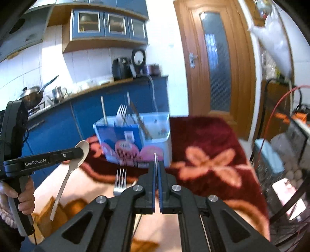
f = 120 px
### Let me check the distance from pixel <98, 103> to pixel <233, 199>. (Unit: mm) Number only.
914

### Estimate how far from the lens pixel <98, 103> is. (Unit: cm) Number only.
79.0

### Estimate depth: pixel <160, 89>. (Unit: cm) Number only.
142.2

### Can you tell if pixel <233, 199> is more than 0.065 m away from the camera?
Yes.

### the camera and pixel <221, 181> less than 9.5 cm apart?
No.

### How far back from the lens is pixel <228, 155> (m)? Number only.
0.271

